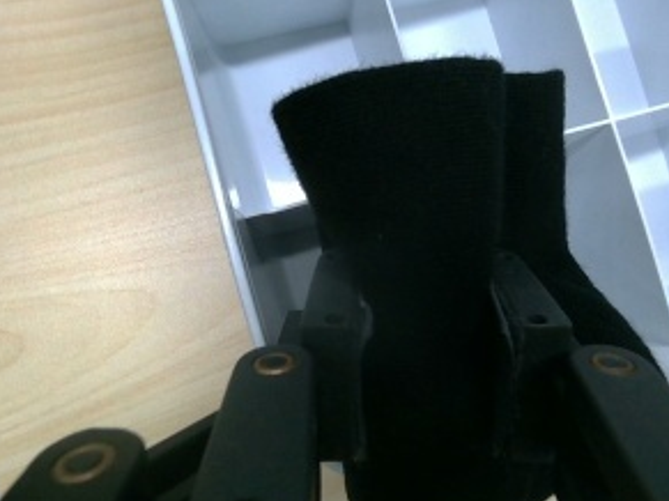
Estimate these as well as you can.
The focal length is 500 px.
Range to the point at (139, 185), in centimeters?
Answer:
19.9 cm.
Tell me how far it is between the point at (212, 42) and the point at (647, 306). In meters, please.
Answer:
0.183 m.
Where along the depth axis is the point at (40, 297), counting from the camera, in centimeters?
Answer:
19.3 cm.
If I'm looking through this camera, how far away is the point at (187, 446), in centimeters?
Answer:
6.8 cm.
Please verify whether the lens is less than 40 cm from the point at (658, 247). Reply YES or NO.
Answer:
YES.
